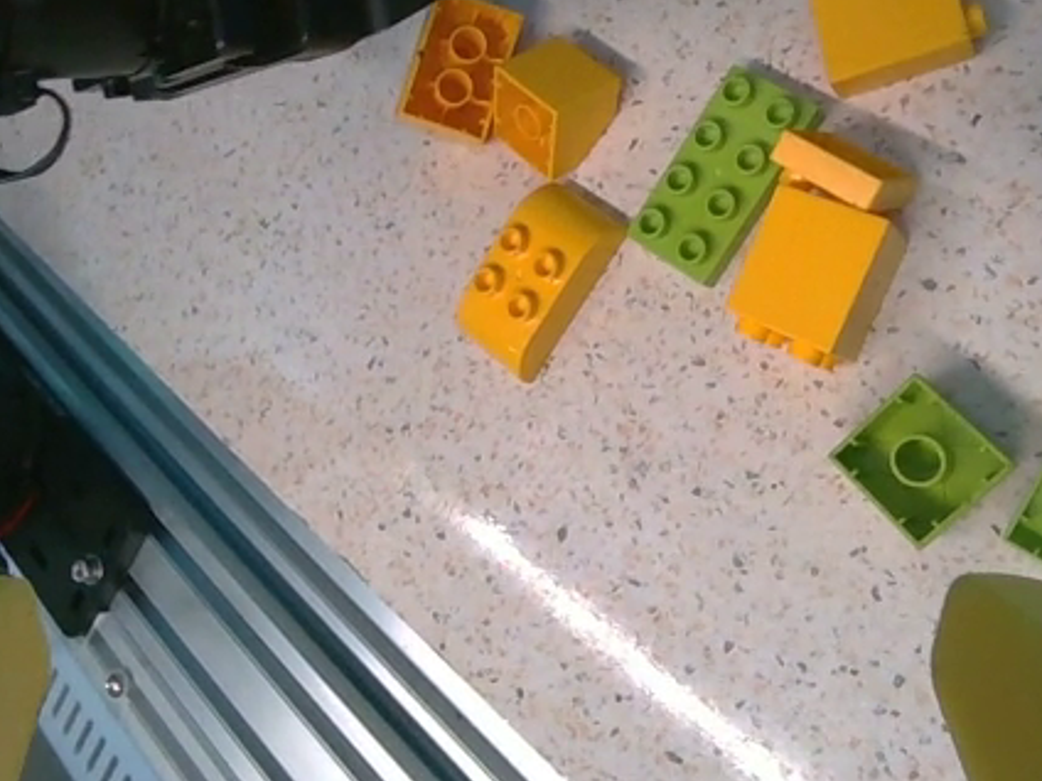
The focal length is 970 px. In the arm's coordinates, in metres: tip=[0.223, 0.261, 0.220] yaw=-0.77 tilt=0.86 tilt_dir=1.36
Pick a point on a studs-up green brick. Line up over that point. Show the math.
Studs-up green brick: at (706, 200)
Where the gripper would land: (882, 538)
Offset right in the picture ≈ -0.037 m
Offset up in the picture ≈ 0.100 m
Picture right, in the arm's axes = (cos(yaw), sin(yaw)) = (cos(-0.77), sin(-0.77)) = (0.718, -0.696)
Picture up, in the arm's axes = (-sin(yaw), cos(yaw)) = (0.696, 0.718)
Move = offset right * picture right + offset up * picture up = -0.037 * (0.718, -0.696) + 0.100 * (0.696, 0.718) = (0.043, 0.098) m
New position = tip + move = (0.223, 0.261) + (0.043, 0.098) = (0.266, 0.359) m
Distance to move = sqrt(0.043^2 + 0.098^2) = 0.107 m
Lined up before the move (within 0.02 m)? 0.107 >= 0.02, so no
